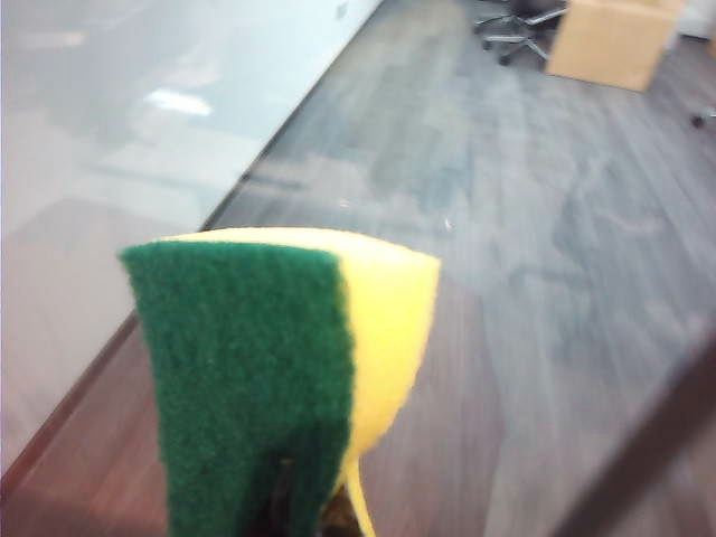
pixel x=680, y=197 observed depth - 109.0 inches.
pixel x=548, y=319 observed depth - 73.2 inches.
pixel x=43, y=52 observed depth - 35.2 inches.
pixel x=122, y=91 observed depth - 46.3 inches.
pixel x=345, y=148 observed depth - 108.3 inches.
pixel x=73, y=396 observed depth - 51.1 inches.
